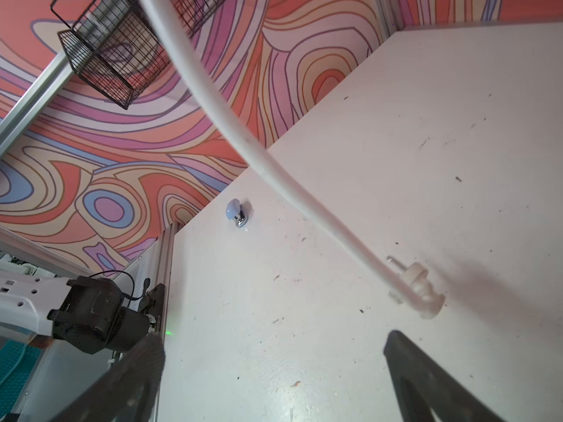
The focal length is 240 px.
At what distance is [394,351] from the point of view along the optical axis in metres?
0.09

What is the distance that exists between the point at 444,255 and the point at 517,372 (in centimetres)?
9.0

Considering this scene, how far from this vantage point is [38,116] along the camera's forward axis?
0.45 m

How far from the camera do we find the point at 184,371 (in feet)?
1.10

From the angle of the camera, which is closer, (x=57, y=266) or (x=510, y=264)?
(x=510, y=264)

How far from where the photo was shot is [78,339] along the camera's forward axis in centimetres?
33.2

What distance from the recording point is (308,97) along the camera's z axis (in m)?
0.61

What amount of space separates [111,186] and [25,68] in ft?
0.82

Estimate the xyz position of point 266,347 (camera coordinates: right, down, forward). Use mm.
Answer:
(-19, 152, 282)

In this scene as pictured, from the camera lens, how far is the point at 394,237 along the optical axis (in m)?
0.27

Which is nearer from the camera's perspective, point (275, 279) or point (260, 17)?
point (275, 279)

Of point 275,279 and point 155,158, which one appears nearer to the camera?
point 275,279

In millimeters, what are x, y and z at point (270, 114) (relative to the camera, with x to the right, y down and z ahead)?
(-30, -230, 603)

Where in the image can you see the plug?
(417, 288)

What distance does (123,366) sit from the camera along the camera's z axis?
0.07 m

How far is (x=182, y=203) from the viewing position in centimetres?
64.8

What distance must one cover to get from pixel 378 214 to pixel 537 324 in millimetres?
155

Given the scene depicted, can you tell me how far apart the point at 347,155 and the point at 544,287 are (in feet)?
0.88
